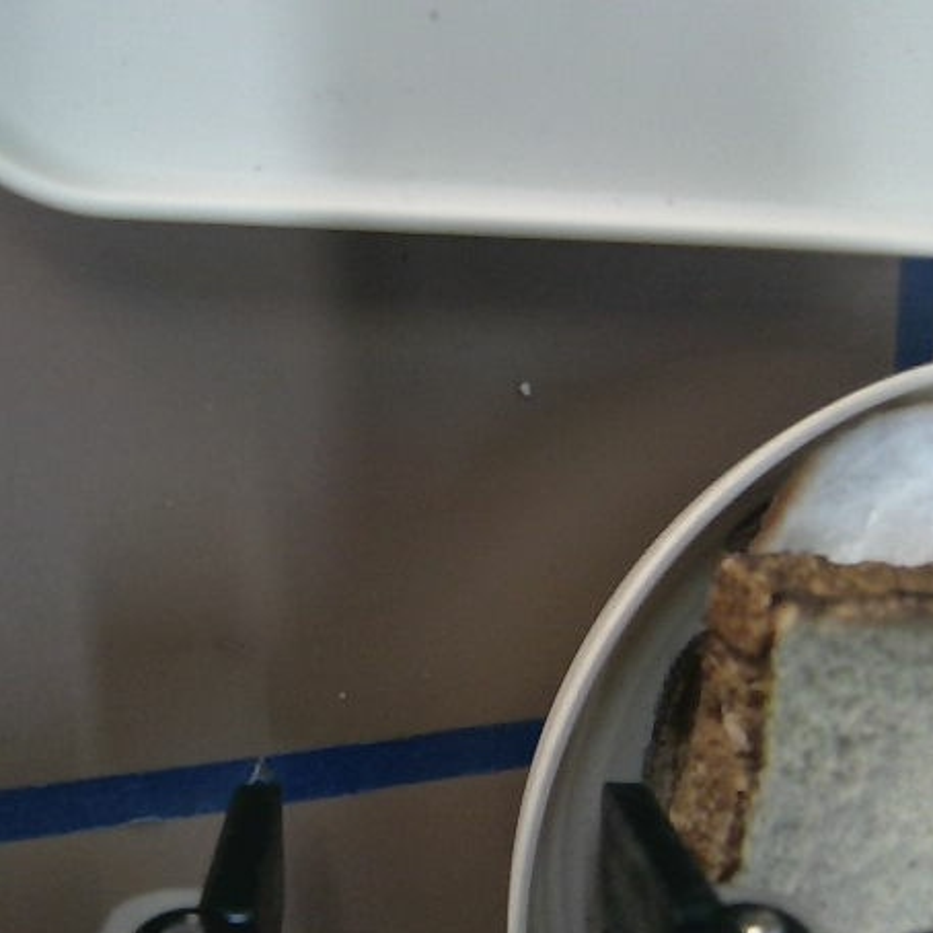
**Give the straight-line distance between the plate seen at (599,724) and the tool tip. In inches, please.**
about 1.4 in

